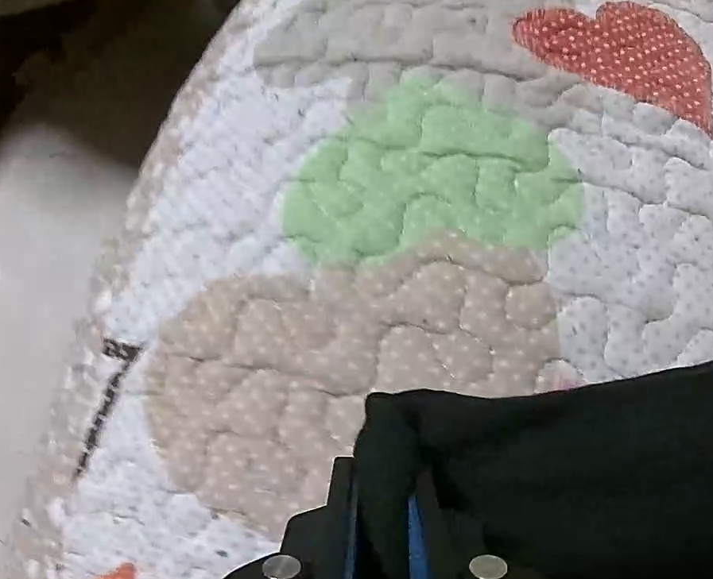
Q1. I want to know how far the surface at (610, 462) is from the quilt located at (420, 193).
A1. Approx. 10.3 cm.

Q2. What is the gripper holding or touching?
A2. It seems to be gripping a piece of black fabric.

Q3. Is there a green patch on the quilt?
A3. Yes, the quilt has a light green patch on it.

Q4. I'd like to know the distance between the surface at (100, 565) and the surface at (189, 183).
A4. Approx. 15.3 cm.

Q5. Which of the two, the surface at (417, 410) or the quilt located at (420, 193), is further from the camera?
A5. The quilt located at (420, 193).

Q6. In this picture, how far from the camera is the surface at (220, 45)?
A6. Approx. 23.9 cm.

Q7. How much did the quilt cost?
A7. I can't tell the quilt's price from this photo.

